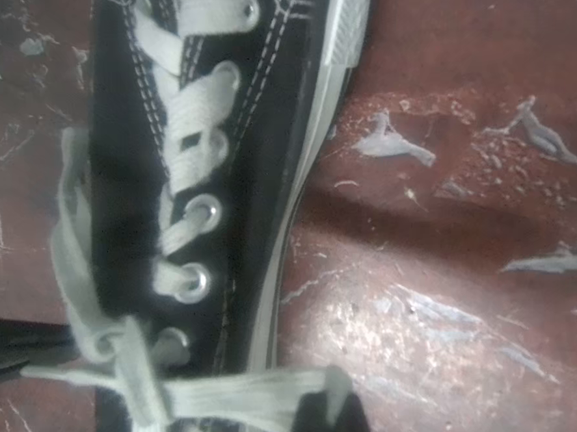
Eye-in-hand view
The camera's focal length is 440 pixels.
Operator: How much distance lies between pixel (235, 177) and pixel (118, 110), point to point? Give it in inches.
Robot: It's about 2.1 in.
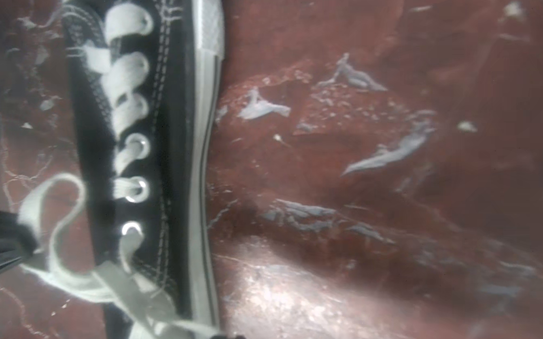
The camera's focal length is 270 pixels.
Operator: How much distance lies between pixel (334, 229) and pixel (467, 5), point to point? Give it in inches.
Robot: It's about 3.8 in.
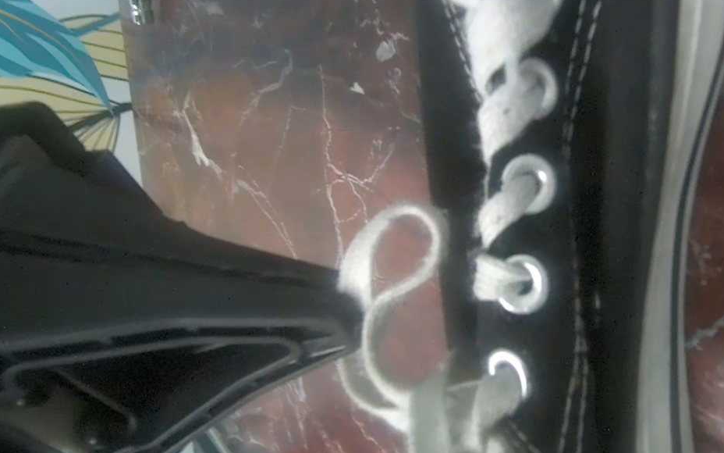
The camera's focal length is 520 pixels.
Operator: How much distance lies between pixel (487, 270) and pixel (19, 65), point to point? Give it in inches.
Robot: It's about 26.6 in.
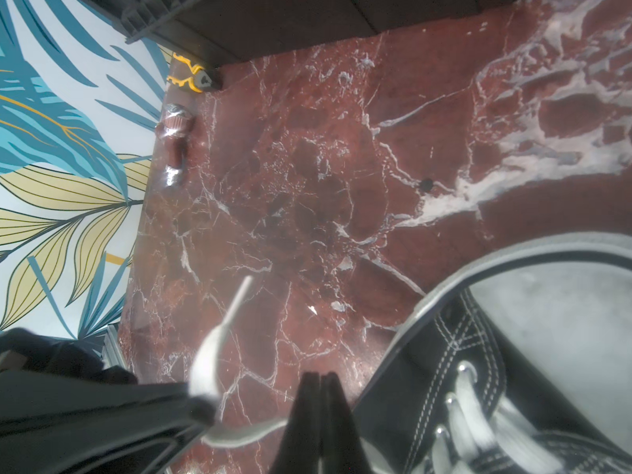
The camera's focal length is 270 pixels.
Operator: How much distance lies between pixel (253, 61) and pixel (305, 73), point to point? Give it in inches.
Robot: It's about 3.9 in.
